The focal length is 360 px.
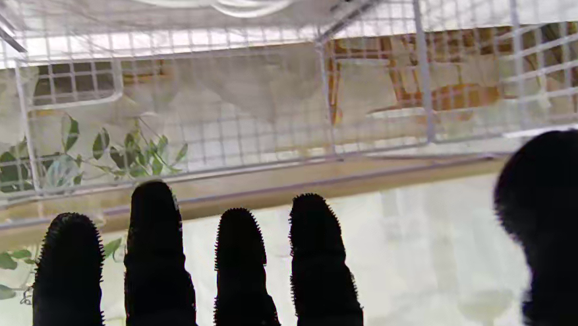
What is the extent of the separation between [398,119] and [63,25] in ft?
2.179

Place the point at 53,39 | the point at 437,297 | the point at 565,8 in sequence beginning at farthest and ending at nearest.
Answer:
the point at 437,297 > the point at 565,8 > the point at 53,39

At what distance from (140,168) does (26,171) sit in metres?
0.208

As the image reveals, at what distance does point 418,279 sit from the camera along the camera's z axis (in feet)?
2.566

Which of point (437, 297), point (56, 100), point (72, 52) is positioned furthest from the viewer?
point (437, 297)

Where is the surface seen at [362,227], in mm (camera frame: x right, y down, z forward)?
(149, 134, 765)

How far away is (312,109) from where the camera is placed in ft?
2.539

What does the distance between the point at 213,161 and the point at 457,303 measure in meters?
0.599

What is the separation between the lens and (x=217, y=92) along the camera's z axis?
72.0 centimetres

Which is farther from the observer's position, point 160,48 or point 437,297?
point 437,297

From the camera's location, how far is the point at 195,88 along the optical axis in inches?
27.94

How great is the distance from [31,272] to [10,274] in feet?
0.124

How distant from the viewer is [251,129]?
0.729 metres

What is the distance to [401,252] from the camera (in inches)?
30.67

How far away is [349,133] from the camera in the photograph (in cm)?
78.7

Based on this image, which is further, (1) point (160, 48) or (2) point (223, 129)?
(2) point (223, 129)

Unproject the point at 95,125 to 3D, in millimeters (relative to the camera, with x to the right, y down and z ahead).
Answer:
(-372, -72, 661)

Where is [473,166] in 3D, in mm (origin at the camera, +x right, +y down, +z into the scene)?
(113, 2, 235)

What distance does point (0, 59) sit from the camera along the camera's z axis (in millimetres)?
414

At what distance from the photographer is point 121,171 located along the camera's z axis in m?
0.665

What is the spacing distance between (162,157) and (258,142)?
19.1 centimetres

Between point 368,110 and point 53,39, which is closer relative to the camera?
point 53,39

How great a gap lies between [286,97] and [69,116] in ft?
1.405
